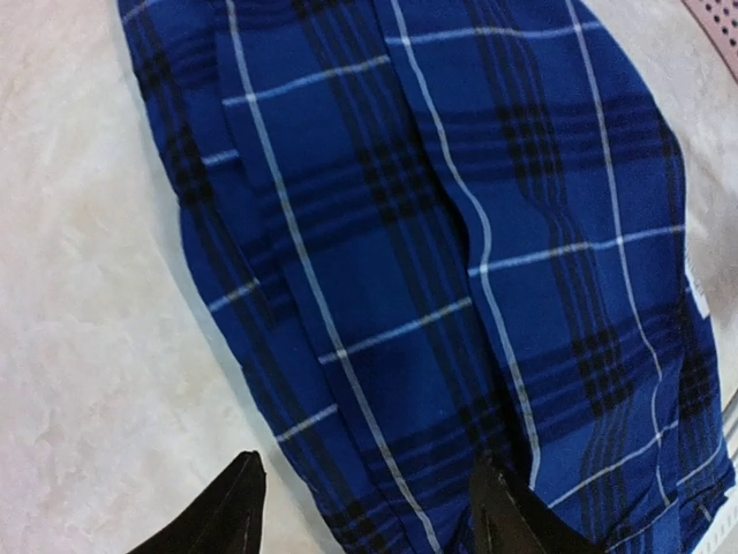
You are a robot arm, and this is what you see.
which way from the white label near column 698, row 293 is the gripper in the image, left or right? left
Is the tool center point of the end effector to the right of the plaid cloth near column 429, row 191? no
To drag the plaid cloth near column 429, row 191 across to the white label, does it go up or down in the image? down
